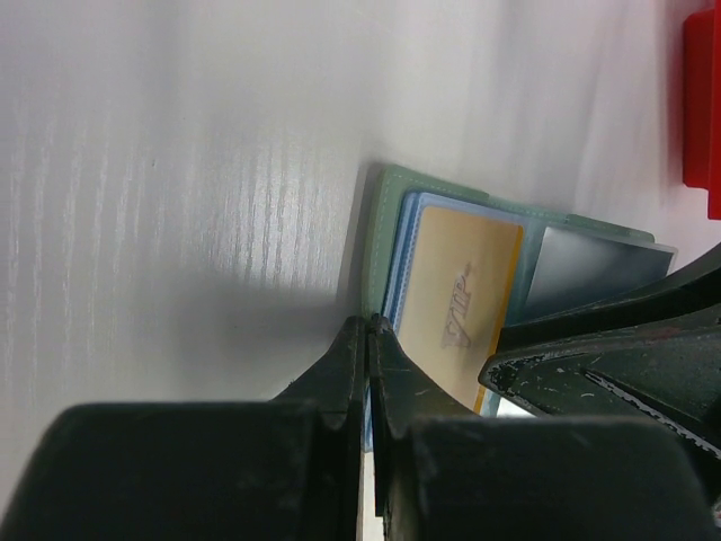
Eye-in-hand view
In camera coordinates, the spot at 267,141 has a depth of 12 centimeters.
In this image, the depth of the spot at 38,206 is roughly 9 centimeters.
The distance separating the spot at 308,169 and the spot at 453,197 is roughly 6 centimeters.
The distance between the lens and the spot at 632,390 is 15 centimeters.
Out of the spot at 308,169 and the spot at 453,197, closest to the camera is the spot at 308,169.
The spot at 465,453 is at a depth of 3 centimeters.
